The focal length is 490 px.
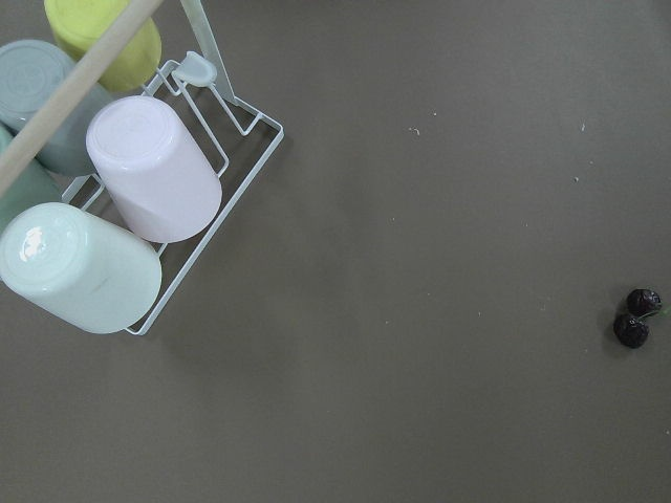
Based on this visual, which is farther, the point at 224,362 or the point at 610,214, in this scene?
the point at 610,214

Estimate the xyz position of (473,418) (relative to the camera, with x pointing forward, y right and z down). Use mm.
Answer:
(419, 118, 141)

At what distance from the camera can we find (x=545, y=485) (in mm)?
410

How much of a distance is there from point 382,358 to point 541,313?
5.91 inches

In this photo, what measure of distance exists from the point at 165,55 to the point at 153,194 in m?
0.238

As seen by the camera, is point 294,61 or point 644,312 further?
point 294,61

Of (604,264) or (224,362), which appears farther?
(604,264)

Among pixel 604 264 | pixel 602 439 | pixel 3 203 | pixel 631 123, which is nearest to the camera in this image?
pixel 3 203

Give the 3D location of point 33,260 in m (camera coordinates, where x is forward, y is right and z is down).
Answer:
(0.268, -0.167, 0.003)

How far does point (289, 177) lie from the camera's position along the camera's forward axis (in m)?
0.458

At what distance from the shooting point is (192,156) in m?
0.322

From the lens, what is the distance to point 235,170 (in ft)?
1.501

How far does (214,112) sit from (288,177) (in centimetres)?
9.7

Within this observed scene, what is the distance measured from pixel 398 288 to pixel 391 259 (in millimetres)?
28

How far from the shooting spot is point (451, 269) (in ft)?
1.461

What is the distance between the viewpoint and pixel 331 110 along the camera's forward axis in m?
0.473

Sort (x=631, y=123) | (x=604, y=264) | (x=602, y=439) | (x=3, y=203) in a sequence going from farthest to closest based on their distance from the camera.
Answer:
(x=631, y=123) > (x=604, y=264) > (x=602, y=439) > (x=3, y=203)

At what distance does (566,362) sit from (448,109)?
26.0cm

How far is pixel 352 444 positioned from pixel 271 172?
0.254 meters

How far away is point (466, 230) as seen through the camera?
0.453m

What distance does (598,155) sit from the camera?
1.551 feet

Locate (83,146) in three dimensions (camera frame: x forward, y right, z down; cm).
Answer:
(33.5, -17.4, -7.4)

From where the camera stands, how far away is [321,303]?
1.428ft
